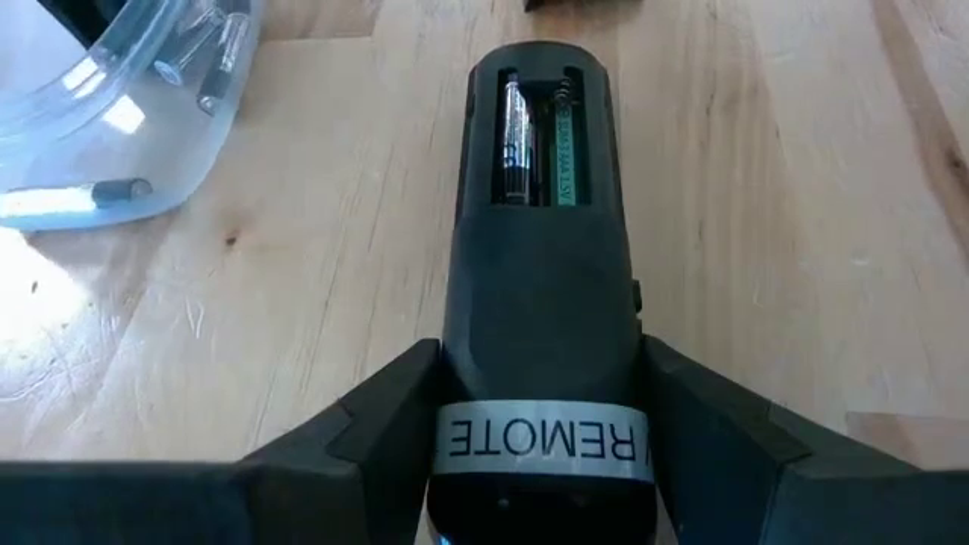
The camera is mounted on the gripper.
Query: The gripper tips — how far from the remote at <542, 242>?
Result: 2.7 centimeters.
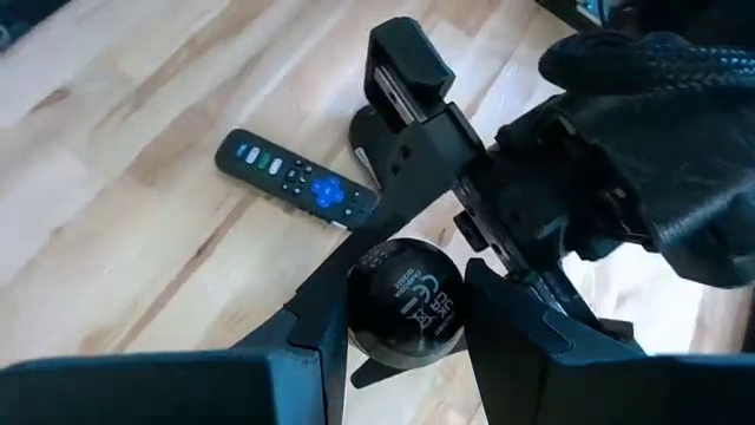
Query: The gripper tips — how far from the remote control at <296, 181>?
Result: 21.4 centimeters.
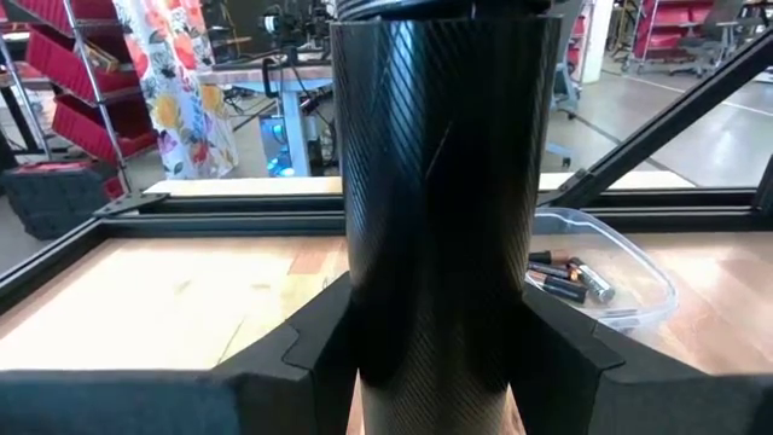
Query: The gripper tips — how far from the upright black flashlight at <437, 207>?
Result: 4.6 centimeters.
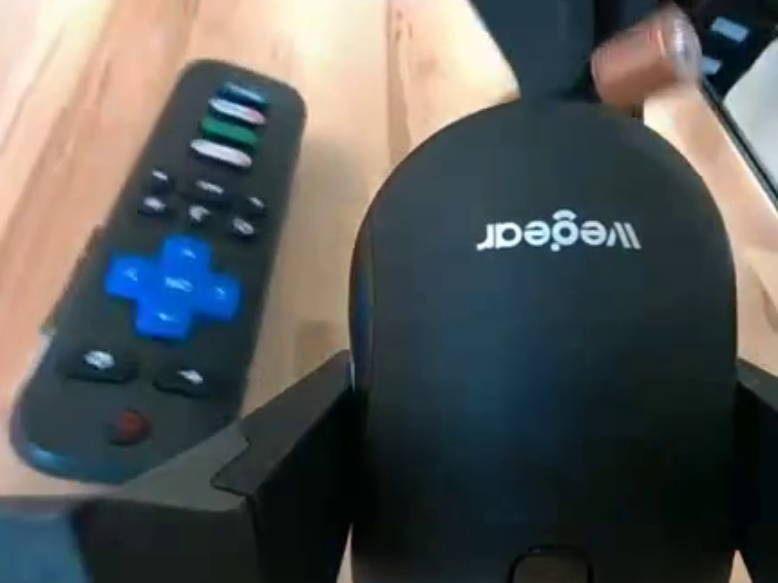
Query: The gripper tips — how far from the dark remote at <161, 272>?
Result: 9.2 centimeters.
